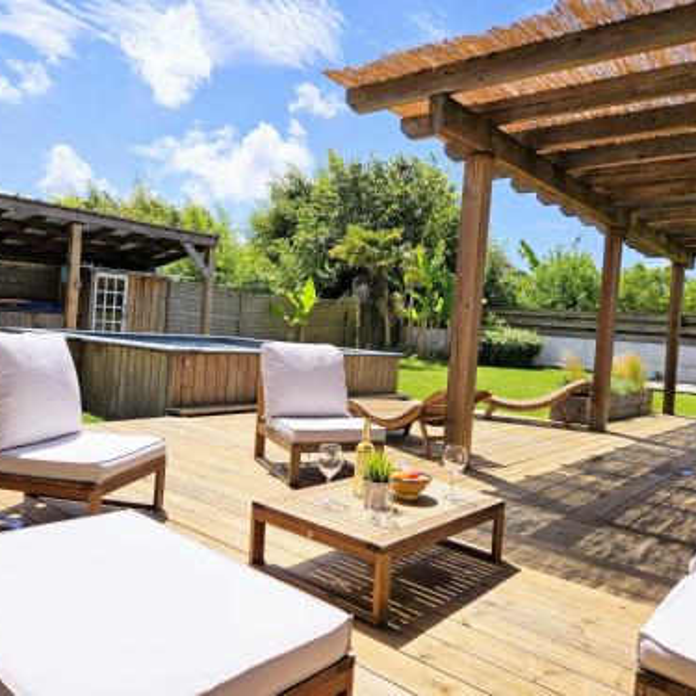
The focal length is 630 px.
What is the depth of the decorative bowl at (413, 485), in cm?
303.9
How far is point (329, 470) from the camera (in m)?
3.21
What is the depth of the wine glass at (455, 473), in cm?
312.5
